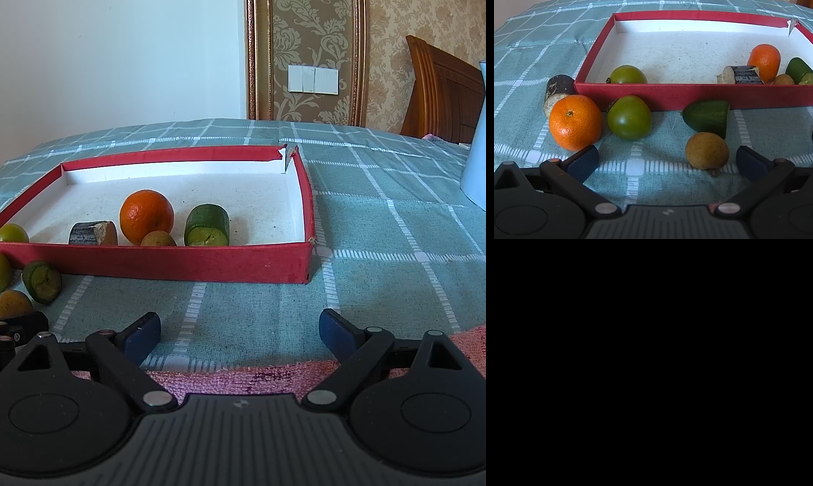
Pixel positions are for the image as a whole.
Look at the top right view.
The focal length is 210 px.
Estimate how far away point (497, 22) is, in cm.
64.0
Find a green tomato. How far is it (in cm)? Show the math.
Position in the image: (628, 74)
Edge pixels: (610, 74), (644, 74)
Size in pixels = 644 - 610 = 34 px
True size ~ 2.9 cm
Depth = focal length * true size / size in pixels = 210 * 2.9 / 34 = 17.9 cm
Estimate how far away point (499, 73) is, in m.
0.24
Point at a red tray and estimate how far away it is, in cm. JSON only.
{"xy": [710, 95], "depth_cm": 16.7}
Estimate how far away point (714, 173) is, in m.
0.13
